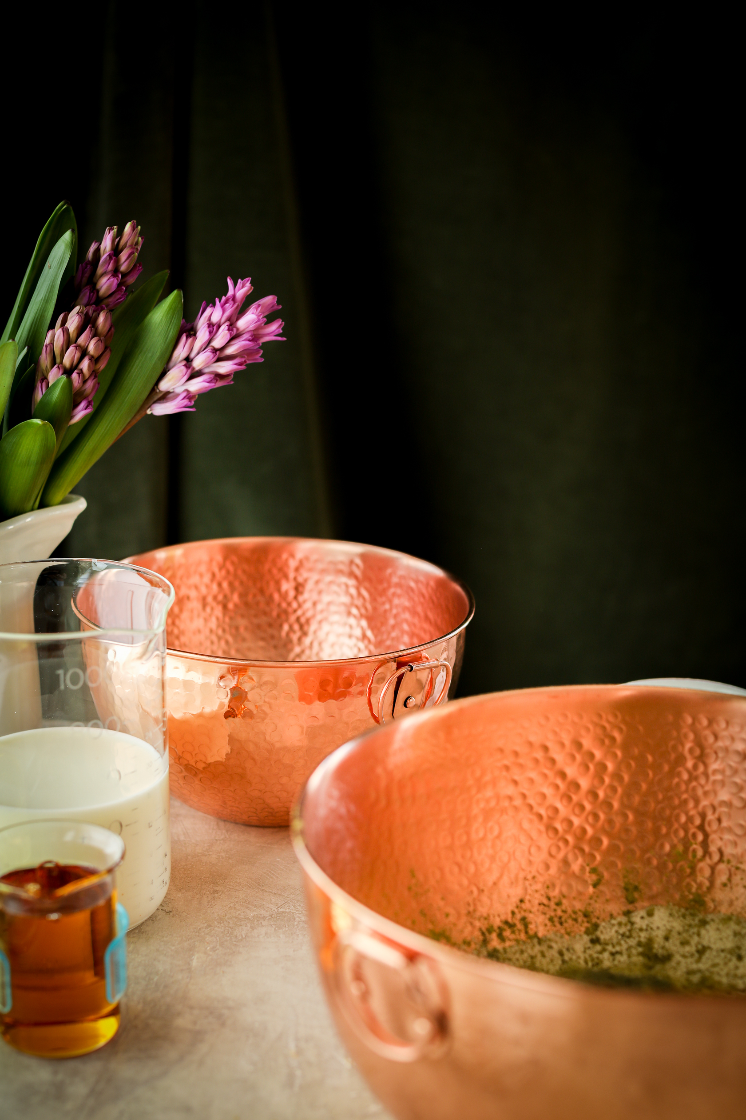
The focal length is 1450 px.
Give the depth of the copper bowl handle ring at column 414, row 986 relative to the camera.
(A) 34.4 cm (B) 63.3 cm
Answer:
(B) 63.3 cm
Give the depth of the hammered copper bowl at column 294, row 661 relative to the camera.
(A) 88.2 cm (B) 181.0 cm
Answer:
(A) 88.2 cm
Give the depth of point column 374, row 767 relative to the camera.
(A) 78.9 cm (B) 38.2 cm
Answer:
(A) 78.9 cm
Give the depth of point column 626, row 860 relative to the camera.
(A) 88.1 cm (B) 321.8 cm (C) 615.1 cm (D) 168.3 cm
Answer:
(A) 88.1 cm
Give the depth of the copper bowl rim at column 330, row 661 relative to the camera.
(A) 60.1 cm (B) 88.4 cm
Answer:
(B) 88.4 cm
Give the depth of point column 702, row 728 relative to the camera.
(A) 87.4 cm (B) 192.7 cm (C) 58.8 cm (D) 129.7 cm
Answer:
(A) 87.4 cm
